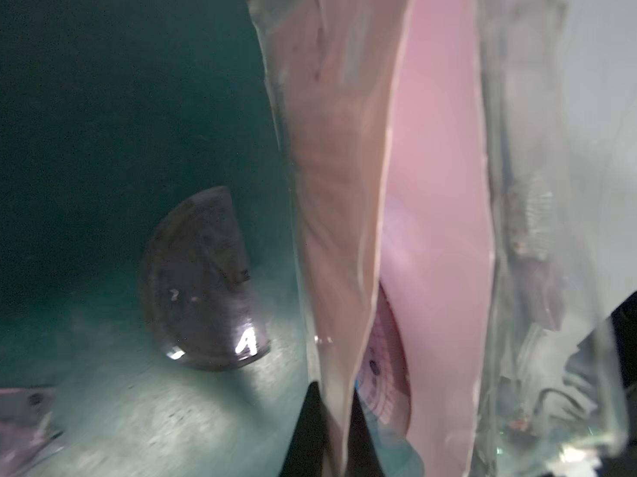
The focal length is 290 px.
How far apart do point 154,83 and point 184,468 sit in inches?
7.09

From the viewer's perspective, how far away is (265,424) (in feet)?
0.595

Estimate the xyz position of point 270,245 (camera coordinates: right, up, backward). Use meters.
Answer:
(-0.029, -0.004, -0.181)

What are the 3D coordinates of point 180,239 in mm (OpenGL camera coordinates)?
(-69, 0, -149)

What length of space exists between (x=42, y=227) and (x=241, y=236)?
0.082 meters

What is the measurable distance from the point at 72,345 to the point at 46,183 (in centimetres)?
6.2

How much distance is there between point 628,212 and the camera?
44.0 centimetres

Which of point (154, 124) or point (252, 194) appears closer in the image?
point (154, 124)

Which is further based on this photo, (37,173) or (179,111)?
(179,111)

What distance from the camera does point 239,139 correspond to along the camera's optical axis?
0.550 ft

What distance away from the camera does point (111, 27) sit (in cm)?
13.0

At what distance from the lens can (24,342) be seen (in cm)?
11.5

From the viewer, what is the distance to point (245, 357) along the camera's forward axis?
0.564 ft

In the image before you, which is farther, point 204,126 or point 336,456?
point 204,126

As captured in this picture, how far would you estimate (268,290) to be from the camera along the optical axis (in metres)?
0.180

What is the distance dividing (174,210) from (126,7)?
8.6cm

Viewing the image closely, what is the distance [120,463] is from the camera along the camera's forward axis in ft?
0.444
